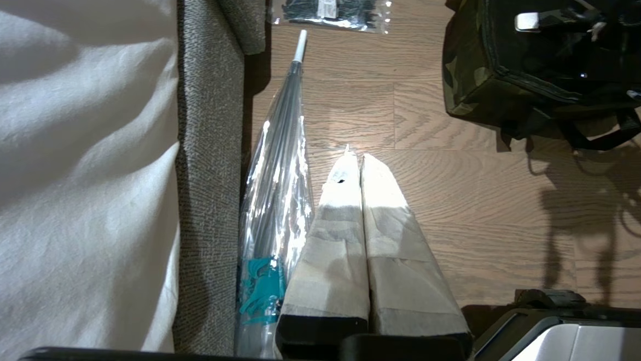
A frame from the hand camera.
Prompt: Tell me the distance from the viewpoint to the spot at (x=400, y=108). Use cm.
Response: Around 65.8 cm

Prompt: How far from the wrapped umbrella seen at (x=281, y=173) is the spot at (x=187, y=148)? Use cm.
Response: Around 26.8 cm

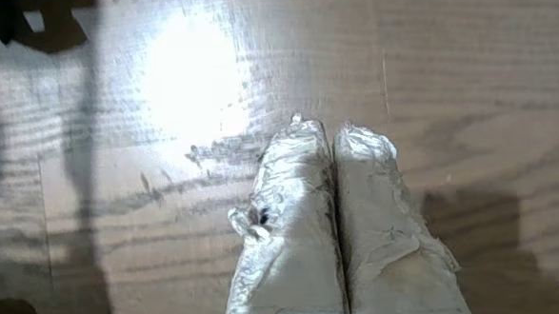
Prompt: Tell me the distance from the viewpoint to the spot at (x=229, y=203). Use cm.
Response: Around 56.3 cm

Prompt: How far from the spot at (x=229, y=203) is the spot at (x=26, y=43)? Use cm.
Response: Around 23.8 cm

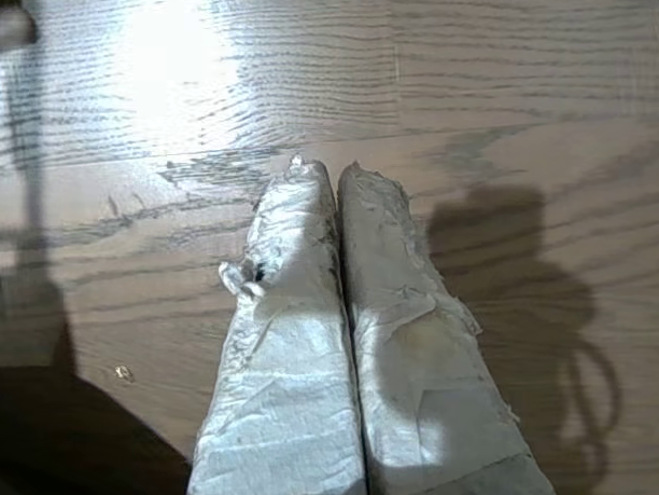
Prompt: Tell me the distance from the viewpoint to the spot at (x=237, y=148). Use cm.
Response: Around 52.5 cm

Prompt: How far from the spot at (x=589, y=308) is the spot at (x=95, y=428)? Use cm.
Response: Around 40.5 cm

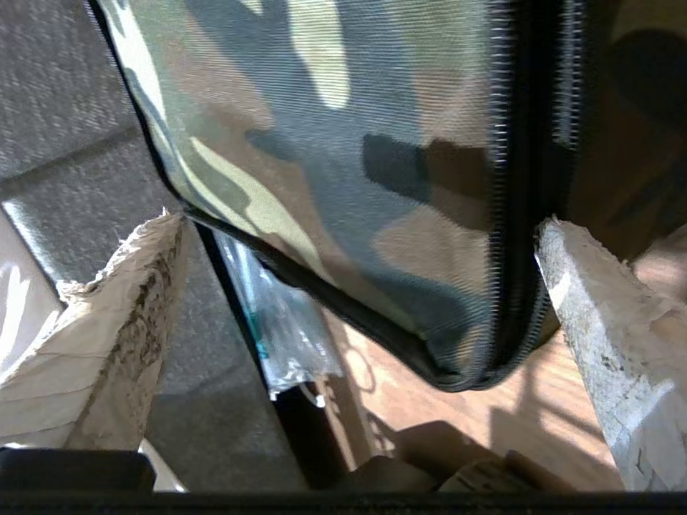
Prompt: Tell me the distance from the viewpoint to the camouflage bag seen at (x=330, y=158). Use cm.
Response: Around 18.1 cm

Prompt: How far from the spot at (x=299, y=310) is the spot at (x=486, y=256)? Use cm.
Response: Around 59.4 cm

